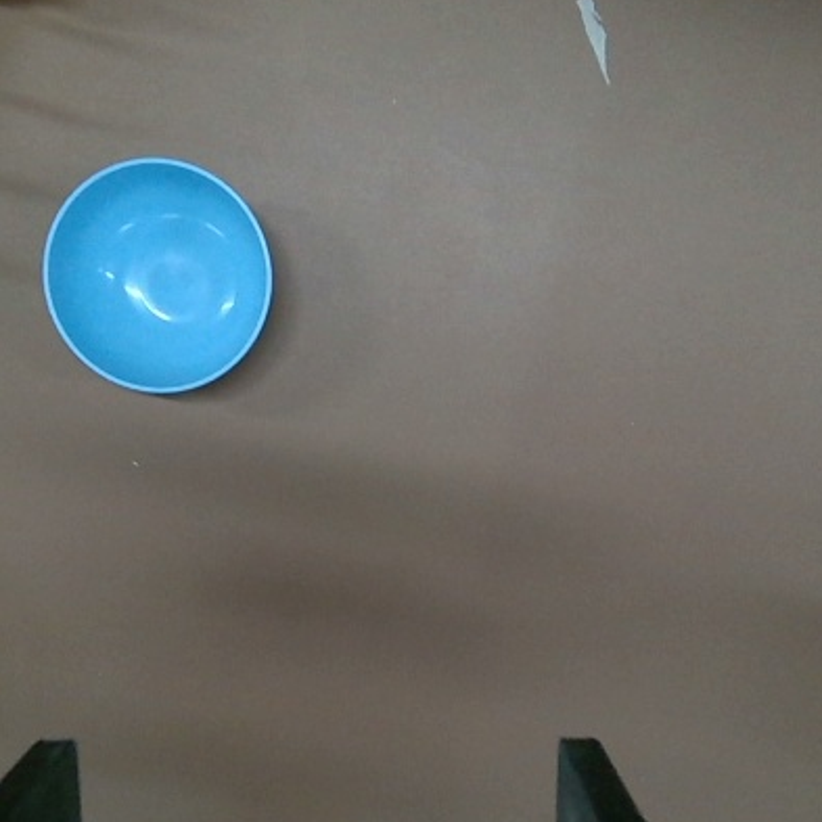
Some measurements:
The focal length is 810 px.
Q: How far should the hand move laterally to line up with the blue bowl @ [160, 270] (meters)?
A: 0.124 meters to the left
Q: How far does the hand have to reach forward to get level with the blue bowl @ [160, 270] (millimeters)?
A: Around 358 millimeters
